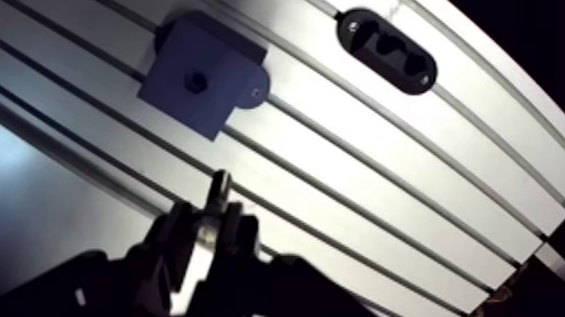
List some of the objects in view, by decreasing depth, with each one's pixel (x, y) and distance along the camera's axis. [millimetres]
- black oval plate: [363, 33], 347 mm
- purple square block: [196, 78], 325 mm

